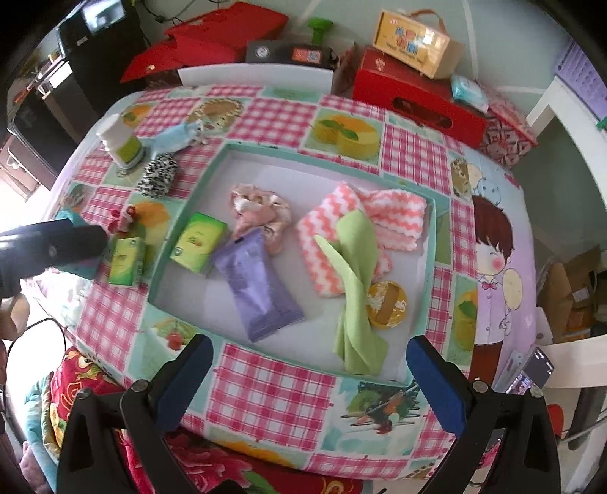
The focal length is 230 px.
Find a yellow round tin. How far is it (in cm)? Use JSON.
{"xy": [387, 304], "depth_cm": 22.9}
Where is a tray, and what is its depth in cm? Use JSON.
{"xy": [427, 243], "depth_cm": 25.8}
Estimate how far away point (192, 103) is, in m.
0.345
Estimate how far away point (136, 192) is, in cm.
28.3
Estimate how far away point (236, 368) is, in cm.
22.1
